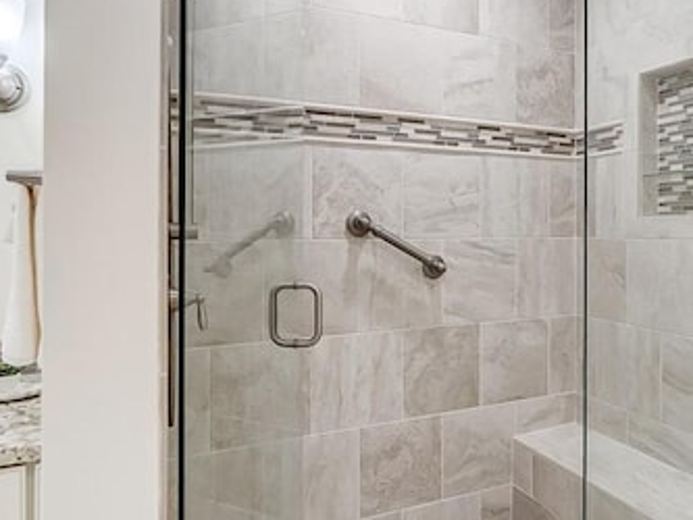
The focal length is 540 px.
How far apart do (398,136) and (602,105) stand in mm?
746

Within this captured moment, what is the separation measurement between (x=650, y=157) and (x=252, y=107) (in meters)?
0.95

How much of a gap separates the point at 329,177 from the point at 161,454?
0.96 metres

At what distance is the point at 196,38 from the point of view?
1037 mm

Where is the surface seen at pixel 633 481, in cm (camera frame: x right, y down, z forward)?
(70, 54, 124)

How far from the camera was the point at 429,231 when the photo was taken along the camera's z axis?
1837 millimetres

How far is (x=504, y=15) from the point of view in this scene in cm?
187

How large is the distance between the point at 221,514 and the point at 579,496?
108cm

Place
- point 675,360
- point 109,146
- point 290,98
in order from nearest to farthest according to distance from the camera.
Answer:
point 109,146, point 675,360, point 290,98

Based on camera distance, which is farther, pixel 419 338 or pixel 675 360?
pixel 419 338

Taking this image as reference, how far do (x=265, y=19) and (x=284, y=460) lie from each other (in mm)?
1154

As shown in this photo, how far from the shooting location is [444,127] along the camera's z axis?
71.9 inches

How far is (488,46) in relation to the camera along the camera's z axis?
1857 mm

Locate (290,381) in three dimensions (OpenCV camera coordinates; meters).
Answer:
(-0.14, 0.34, 1.62)

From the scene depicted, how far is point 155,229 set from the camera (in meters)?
1.02

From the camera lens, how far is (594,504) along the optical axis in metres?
1.23

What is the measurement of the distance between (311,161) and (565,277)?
3.44 ft

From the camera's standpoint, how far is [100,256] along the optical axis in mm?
1023

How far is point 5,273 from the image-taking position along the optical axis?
5.87 feet

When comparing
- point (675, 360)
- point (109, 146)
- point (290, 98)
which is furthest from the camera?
point (290, 98)

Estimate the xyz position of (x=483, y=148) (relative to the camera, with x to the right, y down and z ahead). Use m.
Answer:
(0.50, -0.40, 1.86)

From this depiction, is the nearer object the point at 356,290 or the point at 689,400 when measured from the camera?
the point at 689,400

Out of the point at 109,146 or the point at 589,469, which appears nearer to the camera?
the point at 109,146
